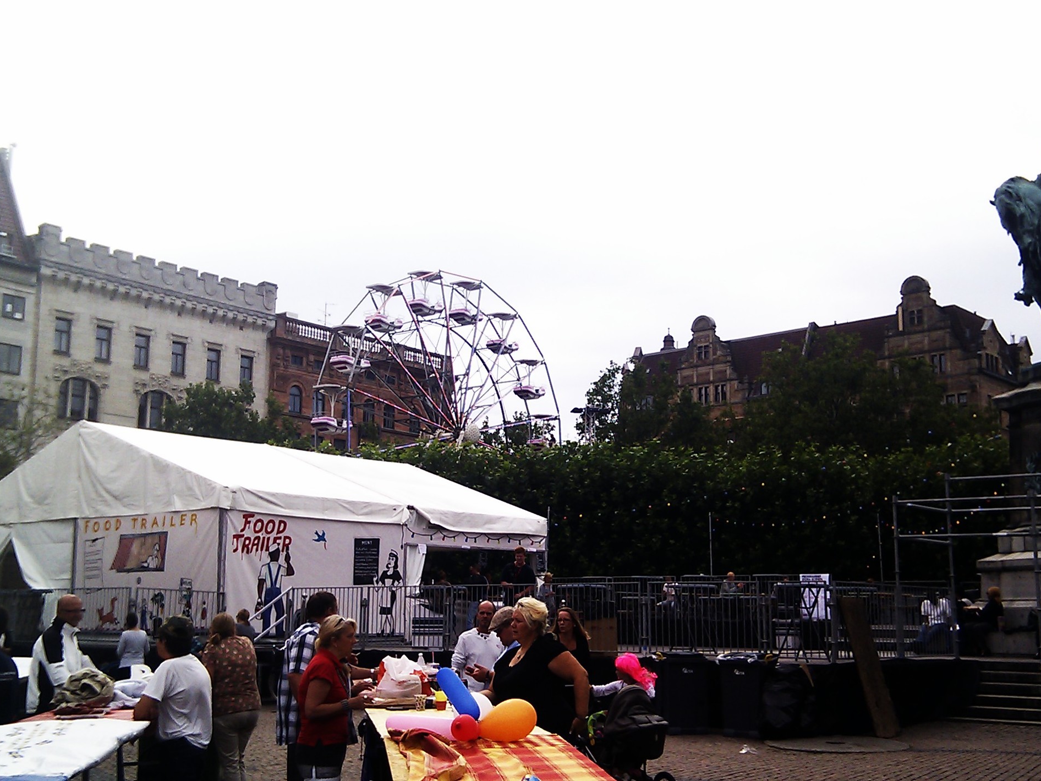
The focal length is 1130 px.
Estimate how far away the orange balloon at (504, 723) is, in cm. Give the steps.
Endpoints: (479, 722), (536, 722)
Actual span ≈ 27.1 cm
Span in the image = 536 - 479 = 57 px
Distance from the camera = focal length · actual span / span in the image = 1130 · 27.1 / 57 = 537.2 cm
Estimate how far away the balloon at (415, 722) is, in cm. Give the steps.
Endpoints: (386, 718), (450, 728)
Actual span ≈ 31.9 cm
Span in the image = √((450 - 386)² + (728 - 718)²) = 65 px
Distance from the camera = focal length · actual span / span in the image = 1130 · 31.9 / 65 = 554.6 cm
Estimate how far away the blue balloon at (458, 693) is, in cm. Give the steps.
Endpoints: (440, 668), (477, 720)
Actual span ≈ 31.2 cm
Span in the image = √((477 - 440)² + (720 - 668)²) = 64 px
Distance from the camera = focal length · actual span / span in the image = 1130 · 31.2 / 64 = 550.9 cm
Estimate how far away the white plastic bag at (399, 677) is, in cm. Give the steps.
Endpoints: (375, 689), (422, 689)
Actual span ≈ 32.0 cm
Span in the image = 422 - 375 = 47 px
Distance from the camera = focal length · actual span / span in the image = 1130 · 32.0 / 47 = 769.4 cm
